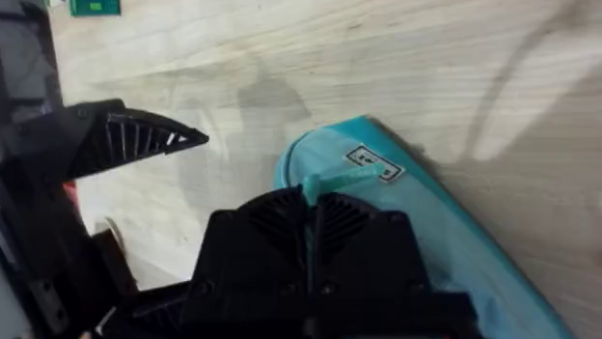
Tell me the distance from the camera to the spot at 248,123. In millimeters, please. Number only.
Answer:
348
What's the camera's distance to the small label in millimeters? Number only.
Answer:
223
